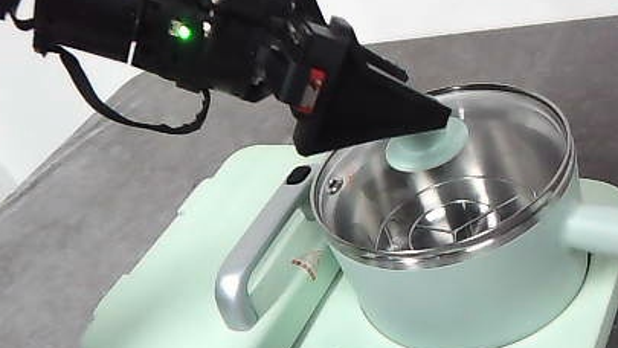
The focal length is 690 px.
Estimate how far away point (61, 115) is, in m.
1.37
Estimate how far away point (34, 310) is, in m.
0.75
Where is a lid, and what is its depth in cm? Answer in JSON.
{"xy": [392, 200], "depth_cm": 46.2}
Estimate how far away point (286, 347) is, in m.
0.47
